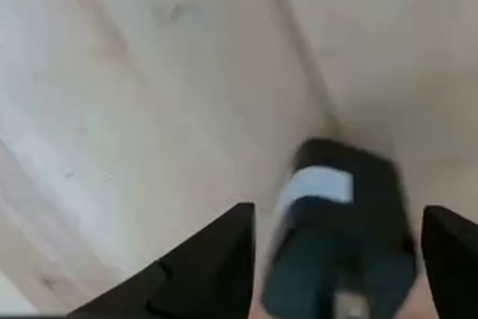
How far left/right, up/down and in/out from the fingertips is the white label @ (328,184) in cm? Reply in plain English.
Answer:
The fingertips will meet the white label @ (328,184) after a gripper-frame move of 0.3 centimeters to the left, 0.9 centimeters up and 0.3 centimeters forward.
